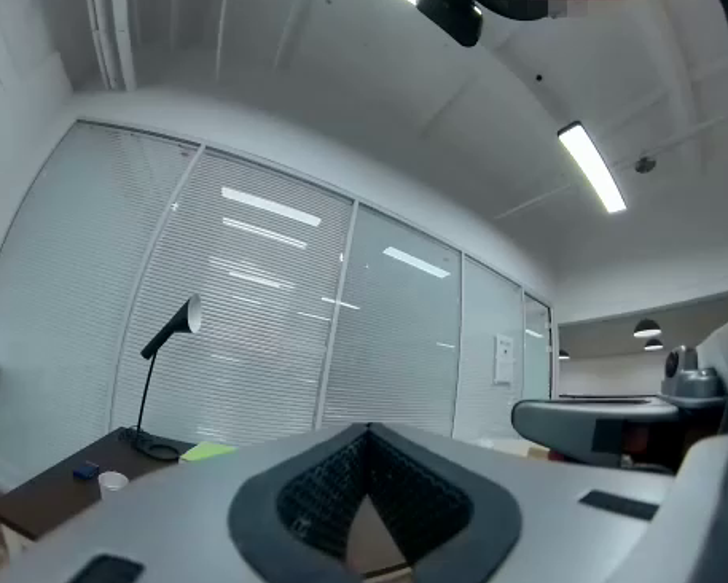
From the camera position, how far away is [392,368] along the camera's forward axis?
4.766 feet

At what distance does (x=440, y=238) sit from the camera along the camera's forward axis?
75.69 inches

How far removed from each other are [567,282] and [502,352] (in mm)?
2018

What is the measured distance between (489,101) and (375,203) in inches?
63.75

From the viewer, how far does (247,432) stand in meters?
0.992

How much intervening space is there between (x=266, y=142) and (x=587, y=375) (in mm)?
6309

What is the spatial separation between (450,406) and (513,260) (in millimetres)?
1886

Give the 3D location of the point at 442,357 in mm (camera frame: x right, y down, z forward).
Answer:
(573, 480, 1666)

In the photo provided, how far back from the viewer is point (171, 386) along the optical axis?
88.7 centimetres

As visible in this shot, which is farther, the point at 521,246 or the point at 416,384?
the point at 521,246

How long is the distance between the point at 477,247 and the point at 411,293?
40.21 inches

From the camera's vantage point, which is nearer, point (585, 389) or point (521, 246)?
point (521, 246)

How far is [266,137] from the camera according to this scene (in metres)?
1.406

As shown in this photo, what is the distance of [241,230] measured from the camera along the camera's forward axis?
4.027 ft

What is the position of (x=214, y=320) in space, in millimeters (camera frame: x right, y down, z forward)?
(-732, 134, 1060)

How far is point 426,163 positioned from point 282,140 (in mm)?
1331

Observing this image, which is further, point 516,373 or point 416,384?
point 516,373

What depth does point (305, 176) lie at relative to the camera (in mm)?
1458

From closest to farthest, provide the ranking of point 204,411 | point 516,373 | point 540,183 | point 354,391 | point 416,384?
point 204,411, point 354,391, point 416,384, point 516,373, point 540,183

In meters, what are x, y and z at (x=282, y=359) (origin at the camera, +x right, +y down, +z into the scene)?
(-0.420, 0.345, 1.171)

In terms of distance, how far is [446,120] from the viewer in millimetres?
2069

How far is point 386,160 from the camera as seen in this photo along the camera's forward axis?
188.4 cm

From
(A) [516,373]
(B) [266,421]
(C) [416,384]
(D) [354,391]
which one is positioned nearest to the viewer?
(B) [266,421]
